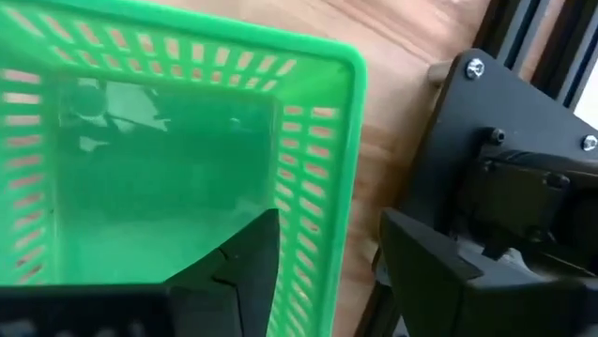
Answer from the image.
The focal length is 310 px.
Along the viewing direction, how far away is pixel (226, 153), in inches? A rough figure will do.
6 inches
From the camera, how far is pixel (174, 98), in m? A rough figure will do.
0.13 meters
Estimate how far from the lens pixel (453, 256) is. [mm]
68 millimeters
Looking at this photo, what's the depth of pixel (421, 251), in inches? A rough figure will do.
3 inches
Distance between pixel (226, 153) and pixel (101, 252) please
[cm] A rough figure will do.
7 centimeters
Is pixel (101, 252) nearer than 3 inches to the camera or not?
no
